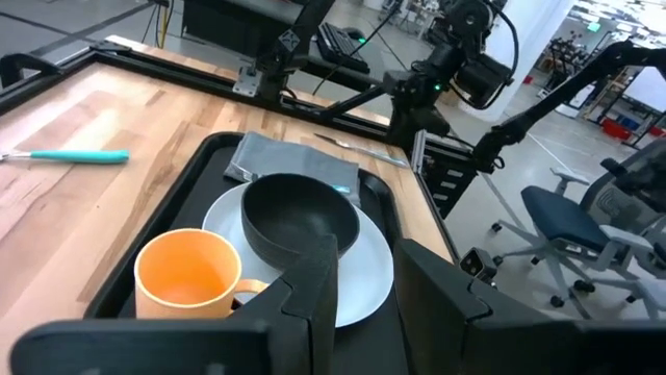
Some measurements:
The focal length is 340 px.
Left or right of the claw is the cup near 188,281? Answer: Left
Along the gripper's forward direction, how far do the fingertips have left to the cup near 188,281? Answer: 0.207 m
